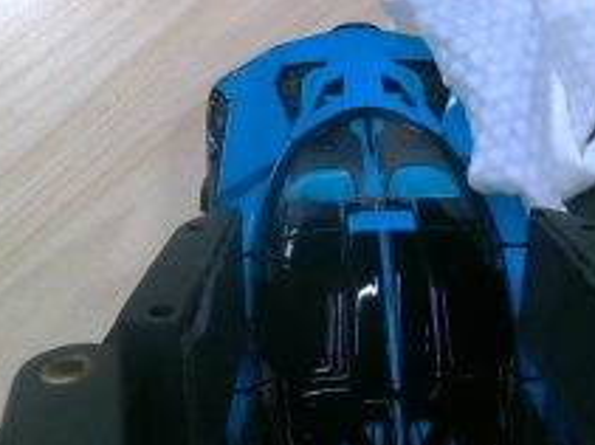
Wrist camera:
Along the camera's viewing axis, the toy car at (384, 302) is 0.085 m out.
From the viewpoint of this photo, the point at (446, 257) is 0.090 m away.
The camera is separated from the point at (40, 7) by 0.175 m.
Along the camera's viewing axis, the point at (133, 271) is 0.139 m out.
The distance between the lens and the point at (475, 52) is 0.112 m.
